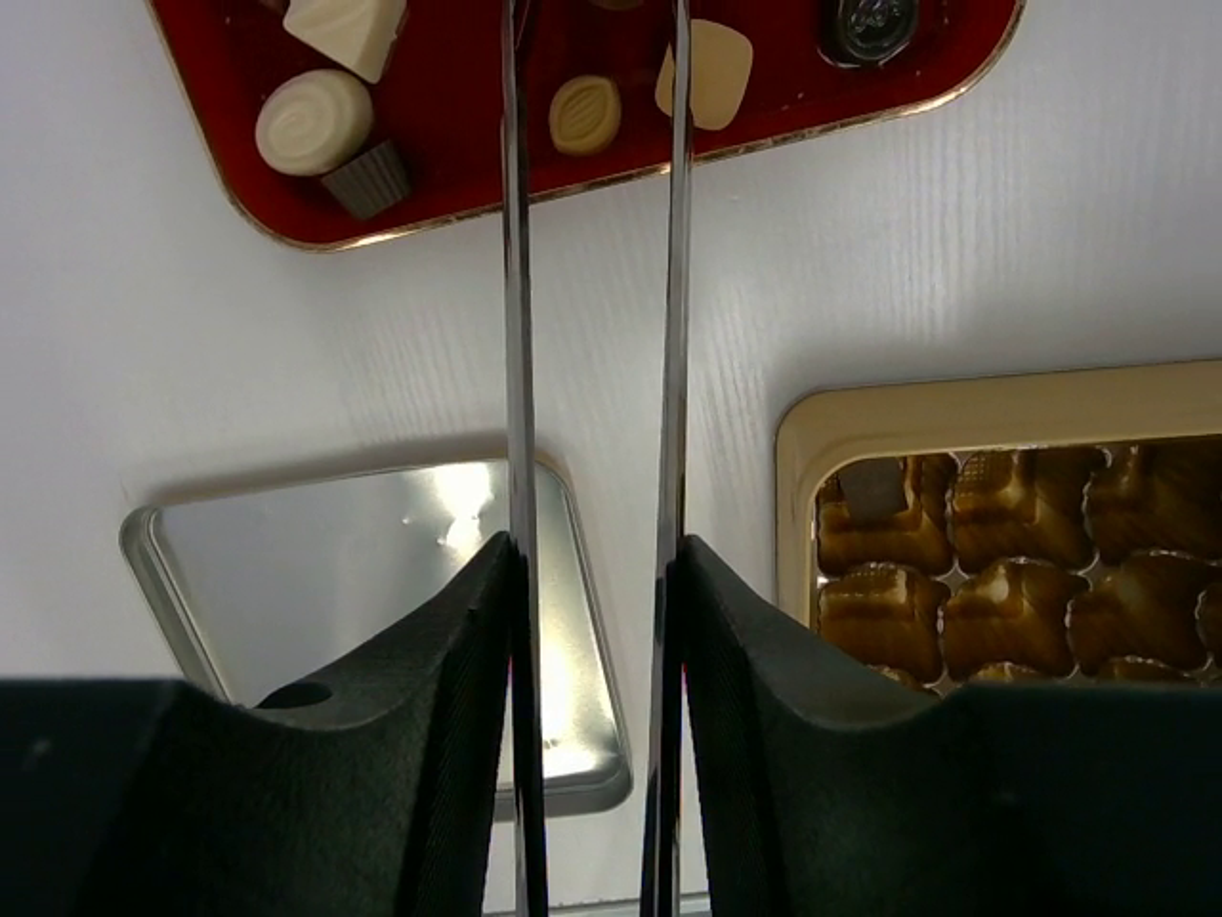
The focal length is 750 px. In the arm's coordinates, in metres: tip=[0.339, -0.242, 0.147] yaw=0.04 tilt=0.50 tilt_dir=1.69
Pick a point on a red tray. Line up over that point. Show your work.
Red tray: at (231, 48)
Where the gripper would land: (614, 377)
Gap right in the image ≈ -0.119 m
Gap up in the image ≈ 0.106 m
Image right, in the arm's axes = (cos(yaw), sin(yaw)) = (cos(0.04), sin(0.04)) = (0.999, 0.040)
Image up, in the arm's axes = (-sin(yaw), cos(yaw)) = (-0.040, 0.999)
Move = gap right × image right + gap up × image up = -0.119 × (0.999, 0.040) + 0.106 × (-0.040, 0.999) = (-0.123, 0.101) m
Target = tip + move = (0.339, -0.242) + (-0.123, 0.101) = (0.216, -0.141) m
Distance to move = √((-0.123)² + 0.101²) = 0.159 m
Already lined up (within 0.02 m)? 0.159 ≥ 0.02, so no
